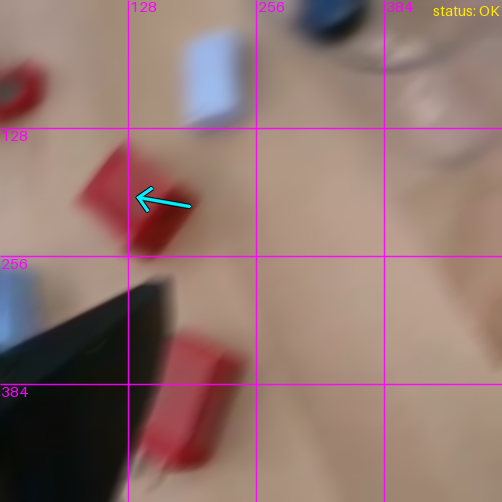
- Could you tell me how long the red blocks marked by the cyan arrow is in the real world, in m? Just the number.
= 0.061
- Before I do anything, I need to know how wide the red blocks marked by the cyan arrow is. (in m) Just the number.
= 0.040
